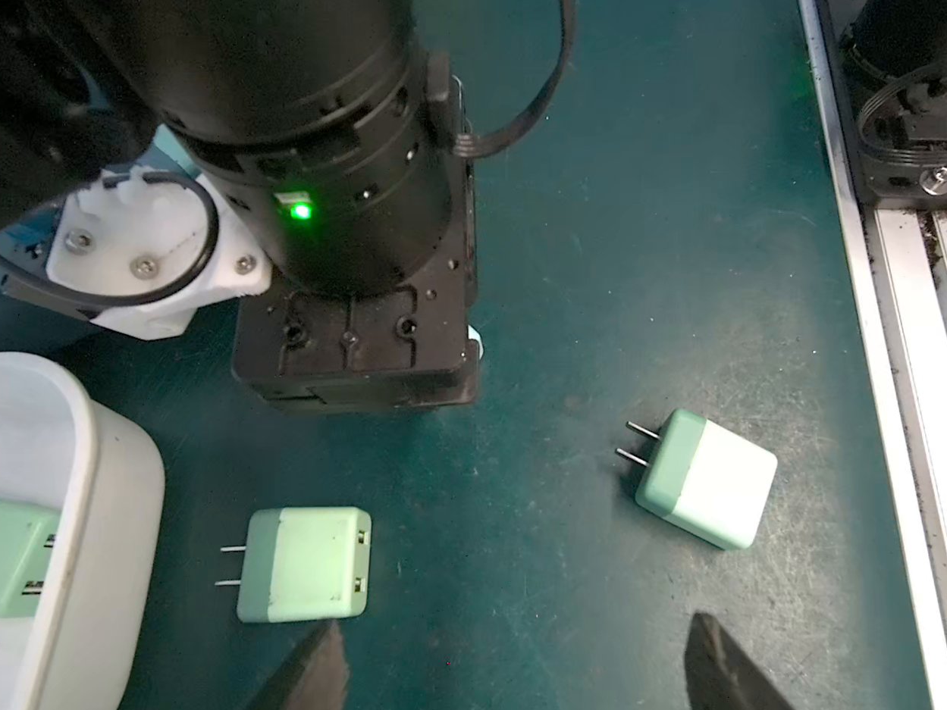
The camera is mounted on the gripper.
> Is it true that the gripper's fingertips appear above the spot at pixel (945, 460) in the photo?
no
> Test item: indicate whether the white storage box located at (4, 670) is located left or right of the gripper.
left
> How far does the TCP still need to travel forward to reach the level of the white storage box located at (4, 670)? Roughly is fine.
7 centimeters
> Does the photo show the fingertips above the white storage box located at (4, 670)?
yes
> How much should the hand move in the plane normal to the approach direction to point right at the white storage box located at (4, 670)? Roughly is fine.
22 centimeters to the left, 13 centimeters down
